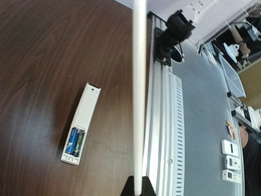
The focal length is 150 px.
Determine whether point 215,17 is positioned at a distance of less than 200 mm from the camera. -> No.
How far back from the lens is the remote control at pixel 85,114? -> 251 mm.
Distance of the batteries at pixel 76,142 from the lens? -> 224 mm.
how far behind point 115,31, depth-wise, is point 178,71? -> 73 mm.
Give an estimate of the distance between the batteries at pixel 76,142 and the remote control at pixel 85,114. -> 51 mm.
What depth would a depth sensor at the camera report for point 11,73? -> 227 mm.
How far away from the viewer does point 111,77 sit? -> 345 mm.
